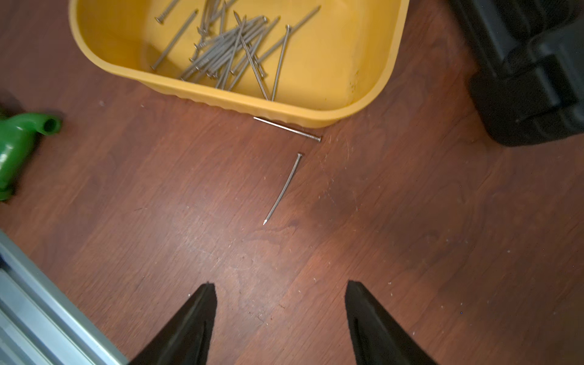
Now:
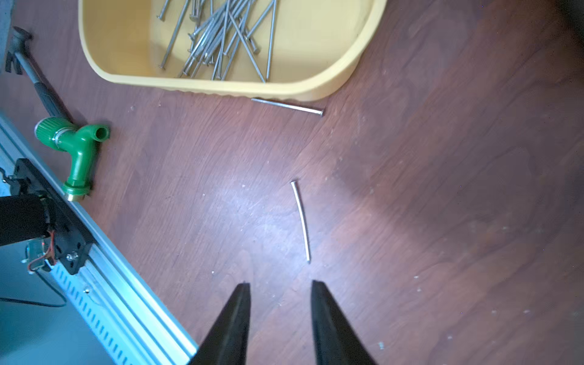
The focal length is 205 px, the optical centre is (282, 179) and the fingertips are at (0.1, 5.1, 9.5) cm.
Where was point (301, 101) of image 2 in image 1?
[302, 126]
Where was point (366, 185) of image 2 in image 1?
[353, 204]
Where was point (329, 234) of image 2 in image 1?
[319, 248]
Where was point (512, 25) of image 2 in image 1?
[447, 100]
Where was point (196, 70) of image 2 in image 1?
[198, 79]
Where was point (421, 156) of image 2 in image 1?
[393, 183]
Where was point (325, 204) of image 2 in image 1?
[317, 220]
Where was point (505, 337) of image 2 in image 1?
[449, 326]
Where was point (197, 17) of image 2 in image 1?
[205, 31]
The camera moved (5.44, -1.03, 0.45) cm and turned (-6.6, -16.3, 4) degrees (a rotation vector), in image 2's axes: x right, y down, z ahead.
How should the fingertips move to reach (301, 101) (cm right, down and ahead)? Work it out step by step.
Match in image 1: (302, 126)
Lens distortion: small
Corrected for the turn = (302, 126) rotated by (6.6, 16.3, -4) degrees = (361, 91)
Shift in x = 361 - 301 = 60 px
Pixels from centre = 361 - 282 = 79 px
Depth = (focal length * move right - pixels from centre * move ahead) / shift = (205 * 5.44 - 79 * 0.45) / 60 = (1115.2 - 35.55) / 60 = 1079.65 / 60 = 18.0 cm
Right of the camera: about 1.7 cm
Down from the camera: about -6.4 cm
Offset = (right, down, depth) - fingertips = (1.7, -6.4, 18.0) - (0.1, 5.1, 9.5) = (1.6, -11.5, 8.5) cm
Would the fingertips close on that exact spot? no
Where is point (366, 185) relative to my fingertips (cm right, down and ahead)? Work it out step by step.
Match in image 1: (353, 204)
Lens distortion: small
Corrected for the turn = (353, 204) rotated by (6.6, 16.3, -4) degrees = (428, 174)
Shift in x = 428 - 366 = 62 px
Pixels from centre = 428 - 282 = 146 px
Depth = (focal length * move right - pixels from centre * move ahead) / shift = (205 * 5.44 - 146 * 0.45) / 62 = (1115.2 - 65.7) / 62 = 1049.5 / 62 = 16.9 cm
Right of the camera = (x - centre x) * depth / focal length = (366 - 282) * 16.9 / 205 = 6.9 cm
Down from the camera = (y - centre y) * depth / focal length = (185 - 179) * 16.9 / 205 = 0.5 cm
Offset = (right, down, depth) - fingertips = (6.9, 0.5, 16.9) - (0.1, 5.1, 9.5) = (6.8, -4.6, 7.4) cm
Would the fingertips close on that exact spot? no
